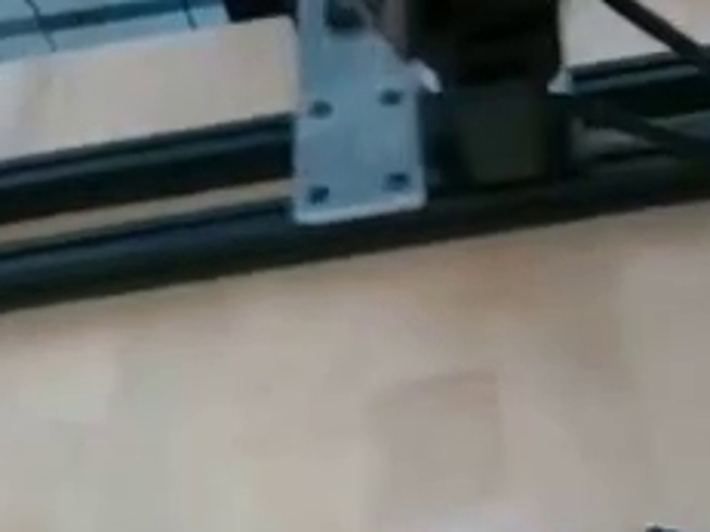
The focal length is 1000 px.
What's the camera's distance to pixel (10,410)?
Roughly 376 millimeters.

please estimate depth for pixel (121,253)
Roughly 394 millimeters.

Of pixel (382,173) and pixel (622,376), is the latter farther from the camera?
Nope.

